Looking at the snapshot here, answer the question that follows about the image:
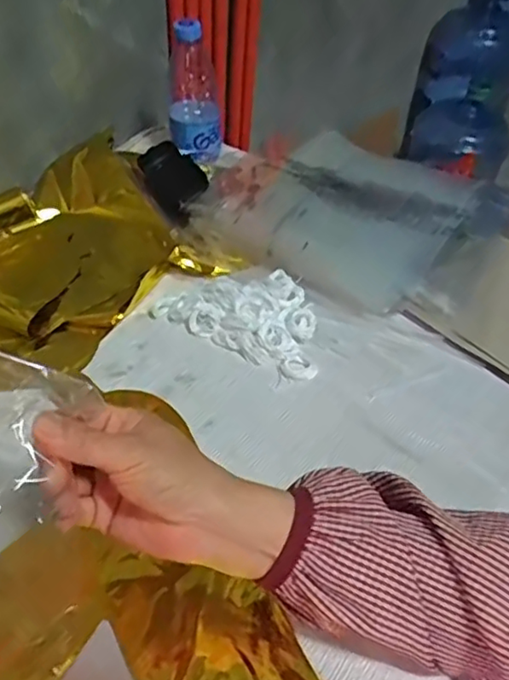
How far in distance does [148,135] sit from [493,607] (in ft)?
2.277

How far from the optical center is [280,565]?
334 millimetres

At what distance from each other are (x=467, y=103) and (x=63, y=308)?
1228 mm

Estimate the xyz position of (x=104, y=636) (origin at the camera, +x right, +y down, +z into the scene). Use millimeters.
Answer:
(-94, 187, 376)

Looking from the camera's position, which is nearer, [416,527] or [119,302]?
[416,527]

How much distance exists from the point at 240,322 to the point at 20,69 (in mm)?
358

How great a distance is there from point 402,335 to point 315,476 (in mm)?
249

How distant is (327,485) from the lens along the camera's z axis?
356mm

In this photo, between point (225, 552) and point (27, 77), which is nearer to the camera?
point (225, 552)

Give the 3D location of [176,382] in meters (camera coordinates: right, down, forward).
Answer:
(-0.070, 0.038, 0.539)

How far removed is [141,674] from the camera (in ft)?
1.181

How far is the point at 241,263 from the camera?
0.646 meters

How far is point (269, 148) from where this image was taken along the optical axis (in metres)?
1.033

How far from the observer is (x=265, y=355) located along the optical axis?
557mm

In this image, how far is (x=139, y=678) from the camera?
358mm

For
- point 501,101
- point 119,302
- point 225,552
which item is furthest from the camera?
point 501,101

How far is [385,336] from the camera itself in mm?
576

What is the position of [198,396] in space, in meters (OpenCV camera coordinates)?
(-0.049, 0.049, 0.530)

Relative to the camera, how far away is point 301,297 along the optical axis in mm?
592

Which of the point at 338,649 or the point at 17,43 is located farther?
the point at 17,43

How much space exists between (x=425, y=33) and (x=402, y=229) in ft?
4.869

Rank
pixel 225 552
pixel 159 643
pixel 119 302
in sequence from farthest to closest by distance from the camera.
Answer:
pixel 119 302
pixel 159 643
pixel 225 552

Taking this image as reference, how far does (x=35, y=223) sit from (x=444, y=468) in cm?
49.8
